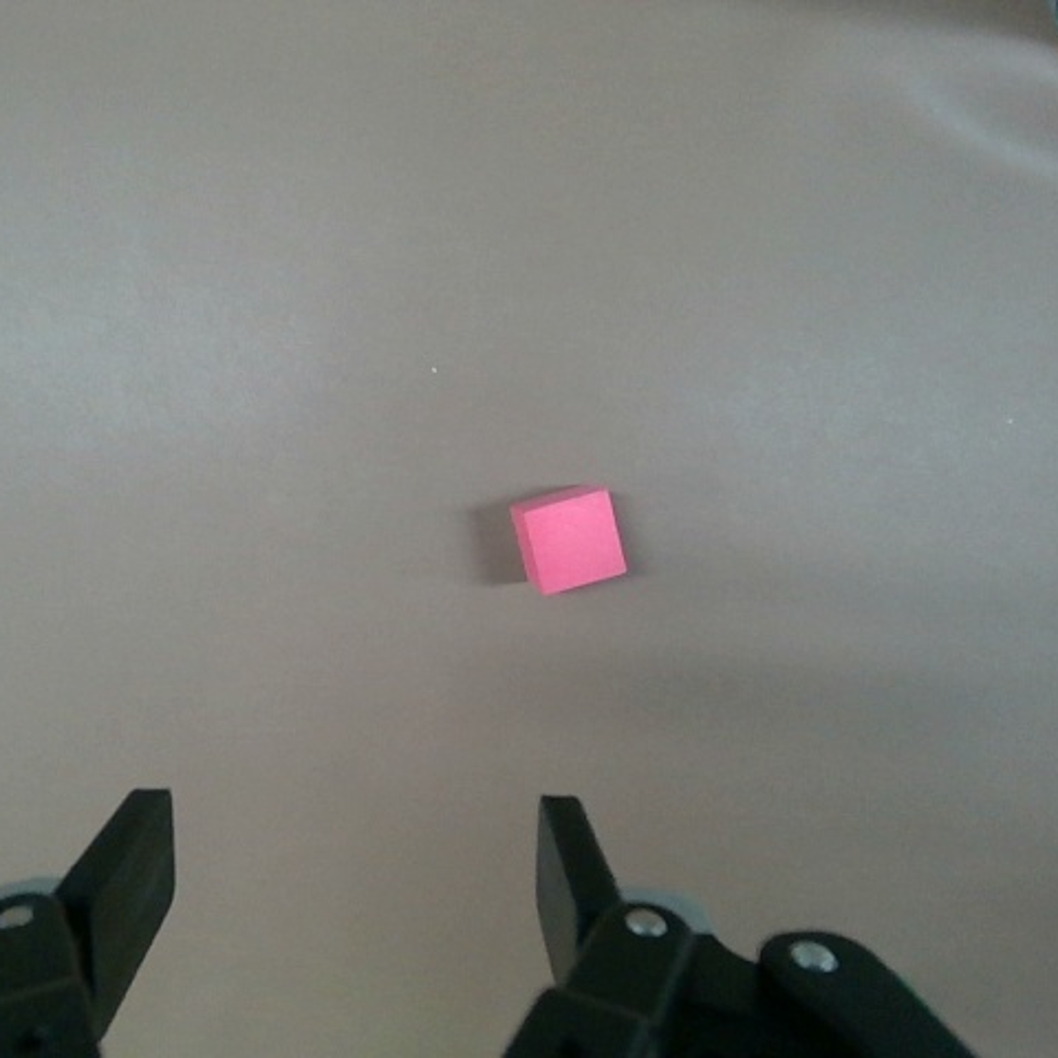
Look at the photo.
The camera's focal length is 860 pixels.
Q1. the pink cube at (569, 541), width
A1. Around 6.4 centimetres, I'd say.

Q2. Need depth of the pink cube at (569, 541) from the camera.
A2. I'd estimate 57.9 centimetres.

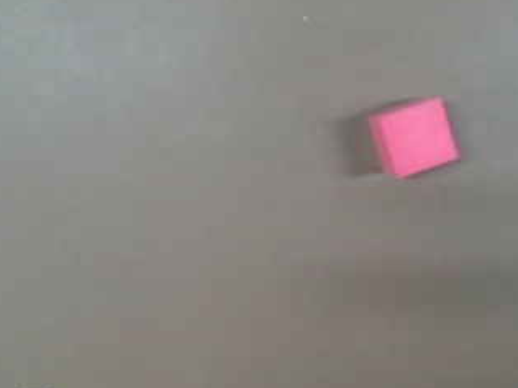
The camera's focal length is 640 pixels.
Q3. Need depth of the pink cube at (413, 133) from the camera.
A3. I'd estimate 58.1 centimetres.

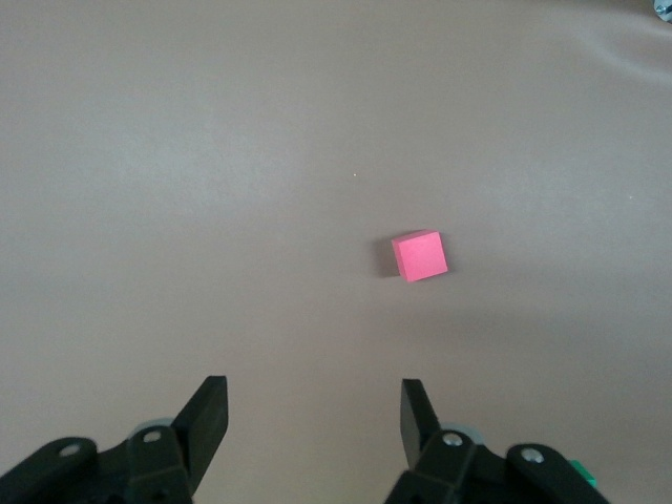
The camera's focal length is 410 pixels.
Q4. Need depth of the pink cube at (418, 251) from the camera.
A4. I'd estimate 57.5 centimetres.

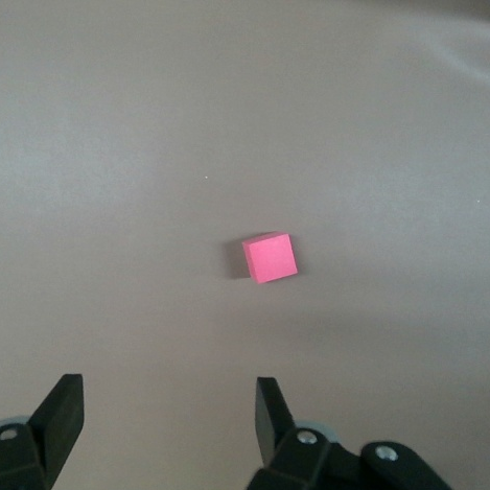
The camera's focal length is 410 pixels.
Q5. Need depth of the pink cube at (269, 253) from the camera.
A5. I'd estimate 57.9 centimetres.

